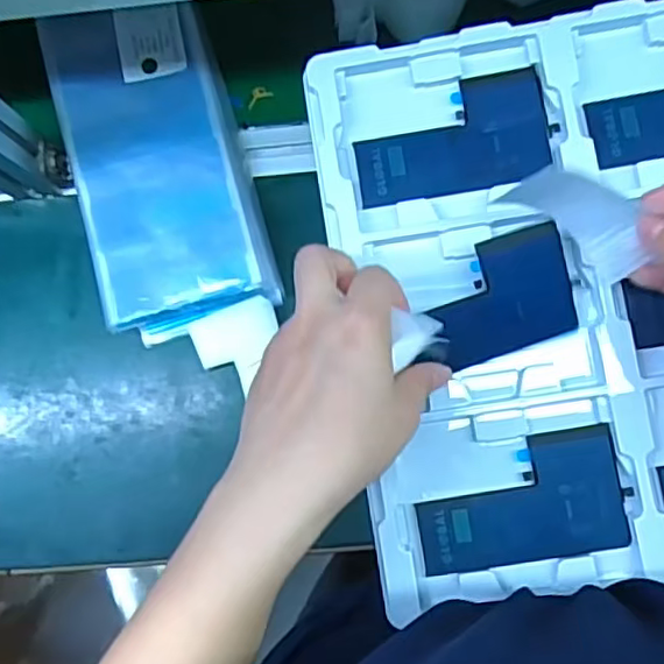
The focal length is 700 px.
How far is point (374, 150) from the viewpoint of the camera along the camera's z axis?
39.8 centimetres

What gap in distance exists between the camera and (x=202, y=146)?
53.5 cm

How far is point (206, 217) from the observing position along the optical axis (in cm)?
53.0

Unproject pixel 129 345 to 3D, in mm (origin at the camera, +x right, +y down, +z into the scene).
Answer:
(-160, 11, 552)

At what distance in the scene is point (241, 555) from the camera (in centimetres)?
27.5

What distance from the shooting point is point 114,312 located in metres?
0.519

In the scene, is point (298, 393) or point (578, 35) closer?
point (298, 393)

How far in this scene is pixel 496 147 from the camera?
0.396m

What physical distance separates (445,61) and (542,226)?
115 millimetres

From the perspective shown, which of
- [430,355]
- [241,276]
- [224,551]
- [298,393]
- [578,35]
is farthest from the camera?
[241,276]

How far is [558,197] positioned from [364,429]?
6.42 inches

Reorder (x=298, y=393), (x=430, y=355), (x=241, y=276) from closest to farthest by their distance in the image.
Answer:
(x=298, y=393)
(x=430, y=355)
(x=241, y=276)

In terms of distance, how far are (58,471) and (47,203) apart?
21.8 cm

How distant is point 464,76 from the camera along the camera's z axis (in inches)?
15.73

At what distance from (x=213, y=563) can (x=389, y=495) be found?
124mm

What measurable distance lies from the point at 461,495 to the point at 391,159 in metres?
0.191

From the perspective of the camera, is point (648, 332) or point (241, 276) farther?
point (241, 276)

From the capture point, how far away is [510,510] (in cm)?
37.4

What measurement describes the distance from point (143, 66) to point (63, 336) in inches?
8.66

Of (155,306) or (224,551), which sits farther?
(155,306)

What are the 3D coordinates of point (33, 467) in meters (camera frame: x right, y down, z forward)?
(-0.235, 0.107, 0.550)

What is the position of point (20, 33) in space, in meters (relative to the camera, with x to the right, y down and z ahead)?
(-0.237, -0.227, 0.531)

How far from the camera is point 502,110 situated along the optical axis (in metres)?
0.399
